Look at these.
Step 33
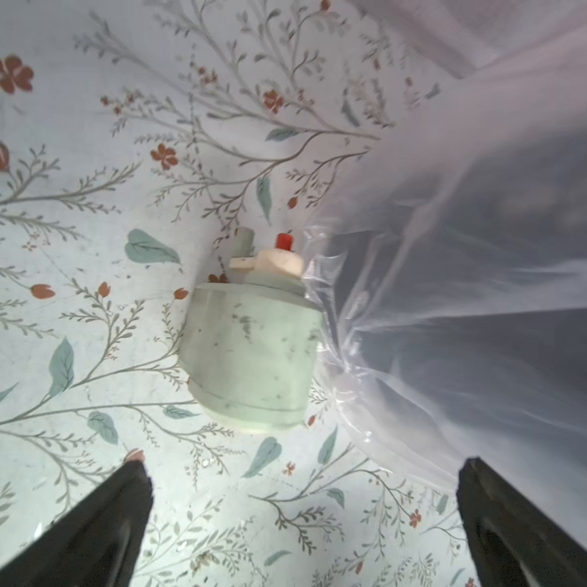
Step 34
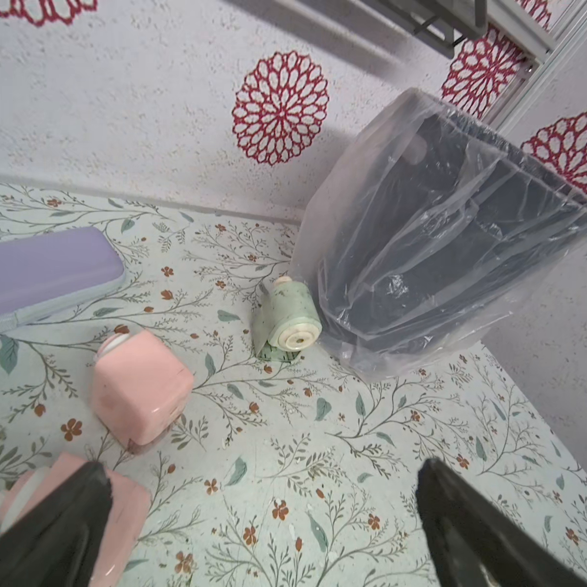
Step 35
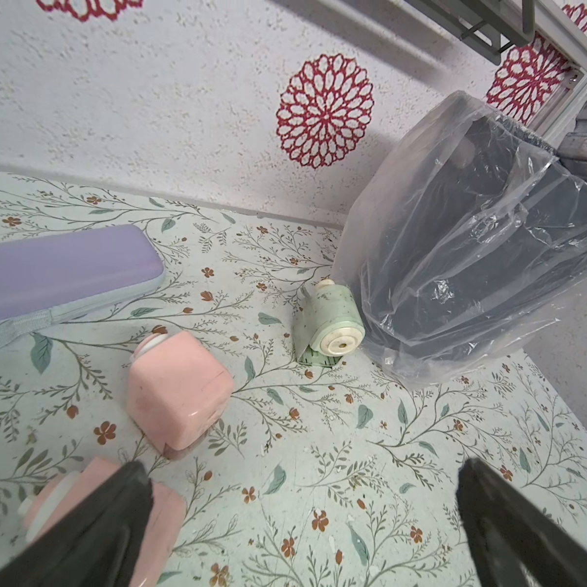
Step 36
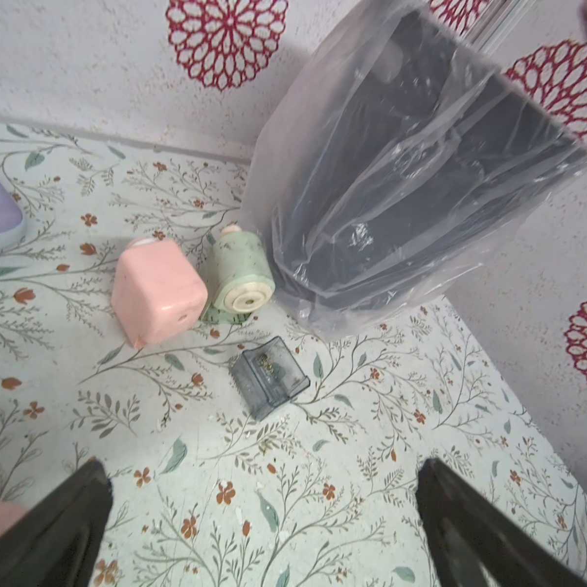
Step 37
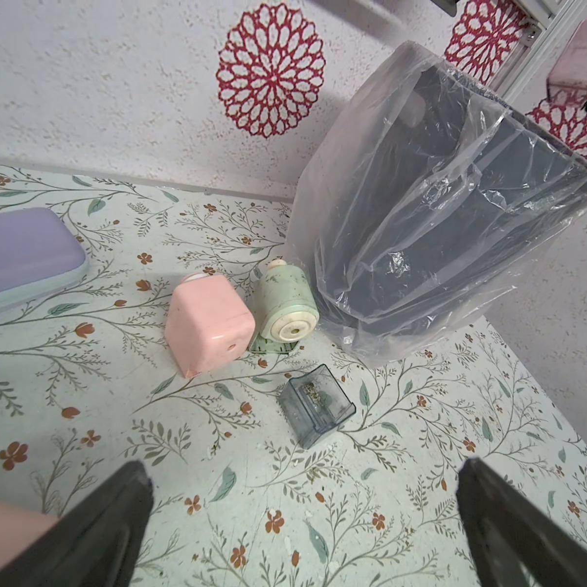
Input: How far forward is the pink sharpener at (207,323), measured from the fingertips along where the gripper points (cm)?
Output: 16.6
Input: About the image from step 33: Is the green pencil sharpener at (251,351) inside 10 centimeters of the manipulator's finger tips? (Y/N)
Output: Y
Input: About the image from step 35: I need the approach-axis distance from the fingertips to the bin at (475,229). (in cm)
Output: 23.7
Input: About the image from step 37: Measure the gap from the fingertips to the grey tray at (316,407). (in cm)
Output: 26.1
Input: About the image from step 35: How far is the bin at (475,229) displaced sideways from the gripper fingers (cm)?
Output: right: 15.3
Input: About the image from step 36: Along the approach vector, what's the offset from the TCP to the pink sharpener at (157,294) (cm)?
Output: 15.9
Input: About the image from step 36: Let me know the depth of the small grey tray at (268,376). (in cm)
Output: 33.1
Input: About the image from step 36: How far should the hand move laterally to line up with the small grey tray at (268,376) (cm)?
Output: left: 0.4
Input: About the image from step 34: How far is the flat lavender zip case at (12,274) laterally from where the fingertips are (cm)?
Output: left: 23.2
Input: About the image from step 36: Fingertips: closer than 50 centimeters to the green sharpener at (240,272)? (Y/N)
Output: Y
